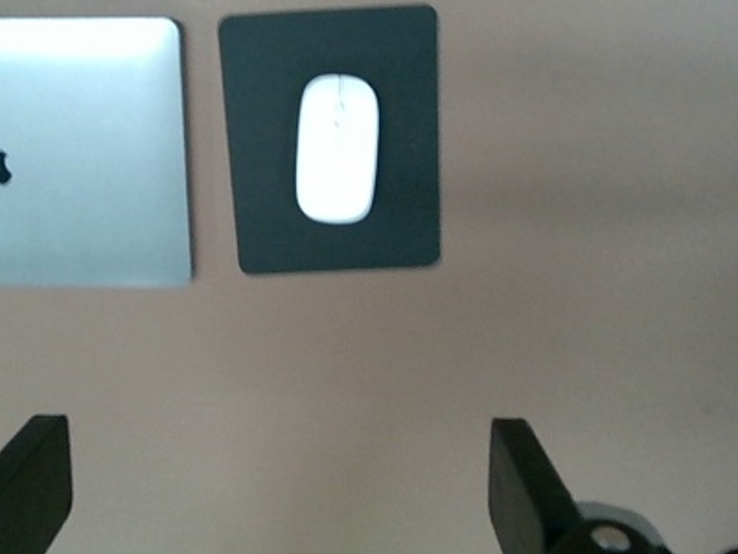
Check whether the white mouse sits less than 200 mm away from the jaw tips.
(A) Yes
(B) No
B
